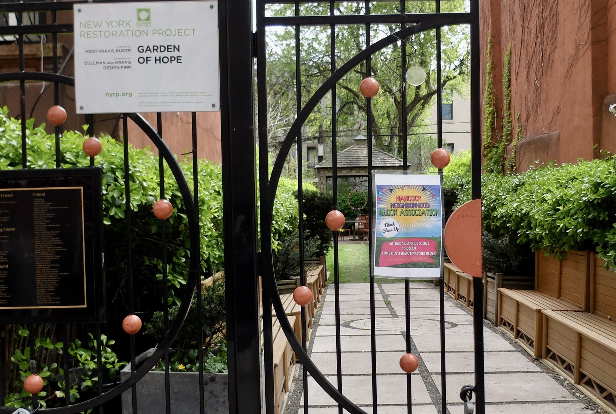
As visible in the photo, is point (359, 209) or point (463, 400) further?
point (359, 209)

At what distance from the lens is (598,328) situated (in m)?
5.70

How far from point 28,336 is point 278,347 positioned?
6.97 feet

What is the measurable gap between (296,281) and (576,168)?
159 inches

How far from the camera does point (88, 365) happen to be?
3802 millimetres

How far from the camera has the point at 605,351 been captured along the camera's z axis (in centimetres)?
520

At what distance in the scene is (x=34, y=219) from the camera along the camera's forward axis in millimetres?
3400

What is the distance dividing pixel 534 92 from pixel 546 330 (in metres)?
6.45

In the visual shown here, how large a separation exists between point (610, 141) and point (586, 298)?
10.3ft

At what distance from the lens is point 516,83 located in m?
13.4

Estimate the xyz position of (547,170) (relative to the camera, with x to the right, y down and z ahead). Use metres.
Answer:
(3.35, -0.51, 9.40)

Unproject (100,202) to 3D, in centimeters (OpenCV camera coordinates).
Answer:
(-107, -2, 339)

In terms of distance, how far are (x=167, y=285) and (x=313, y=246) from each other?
300 inches

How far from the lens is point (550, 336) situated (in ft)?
21.8

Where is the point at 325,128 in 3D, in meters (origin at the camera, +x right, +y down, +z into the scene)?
(1.06, -4.80, 40.49)

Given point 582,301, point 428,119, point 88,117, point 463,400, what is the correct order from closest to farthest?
point 463,400, point 88,117, point 582,301, point 428,119

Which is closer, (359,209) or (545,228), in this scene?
(545,228)

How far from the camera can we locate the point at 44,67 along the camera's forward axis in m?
6.04

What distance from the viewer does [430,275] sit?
3422mm

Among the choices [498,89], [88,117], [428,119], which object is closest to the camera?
[88,117]

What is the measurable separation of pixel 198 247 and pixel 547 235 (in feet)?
15.4

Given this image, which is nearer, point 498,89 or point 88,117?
point 88,117

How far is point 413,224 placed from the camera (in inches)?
135
